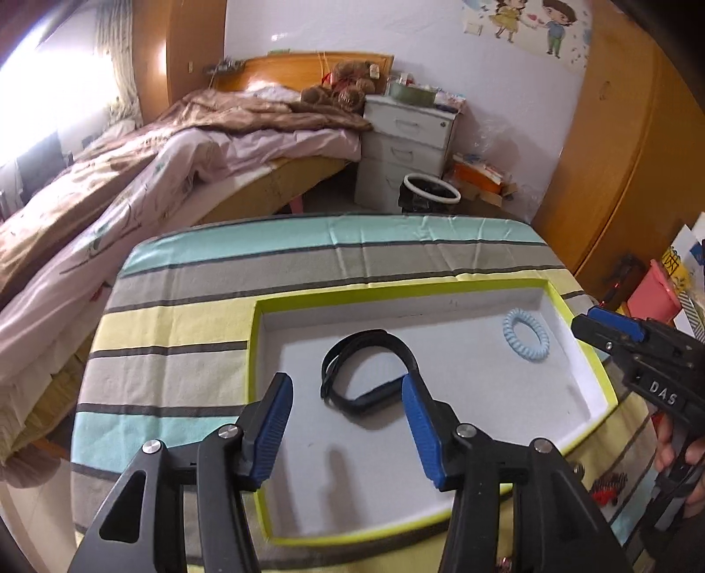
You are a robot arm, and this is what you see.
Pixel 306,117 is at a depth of 87 centimetres.
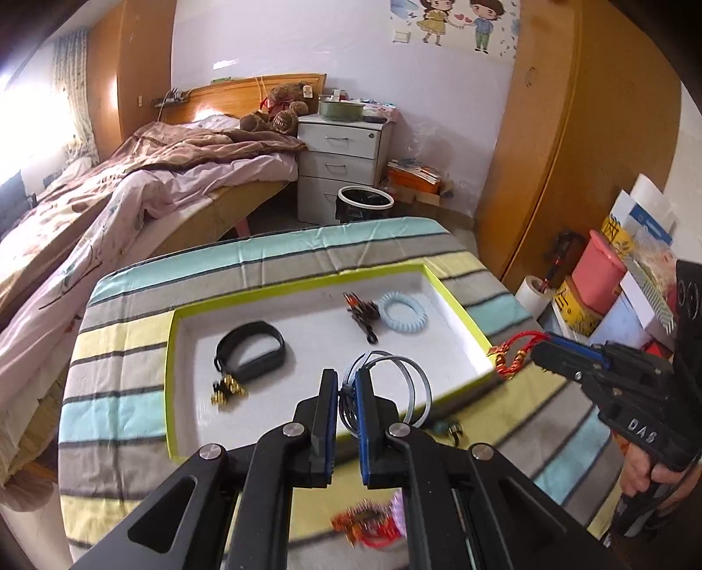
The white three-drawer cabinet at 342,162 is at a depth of 112 centimetres.
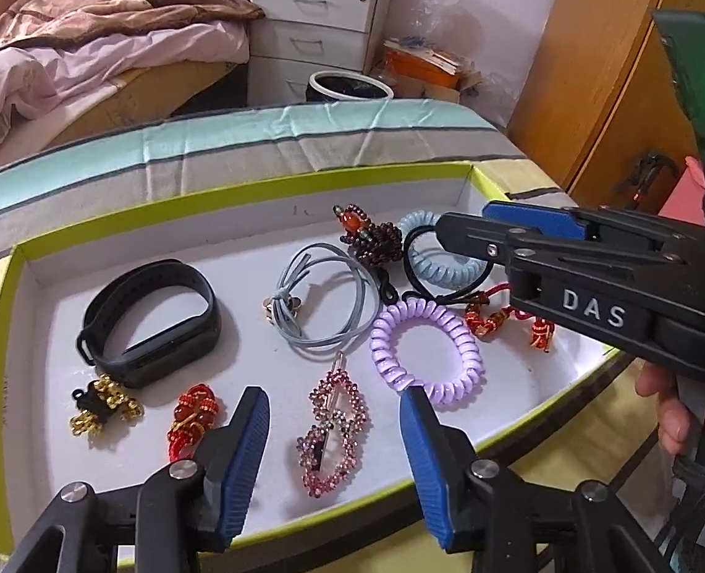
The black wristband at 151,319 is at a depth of 16 centimetres.
